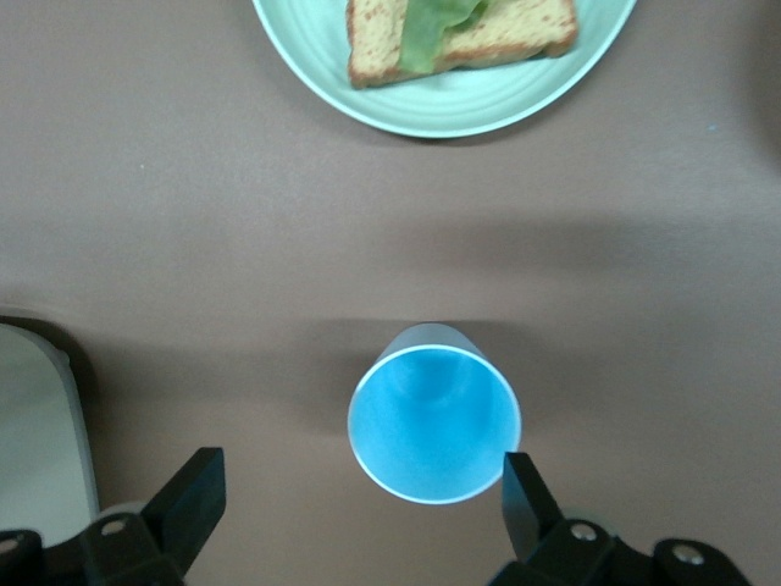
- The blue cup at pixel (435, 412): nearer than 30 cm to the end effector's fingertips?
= yes
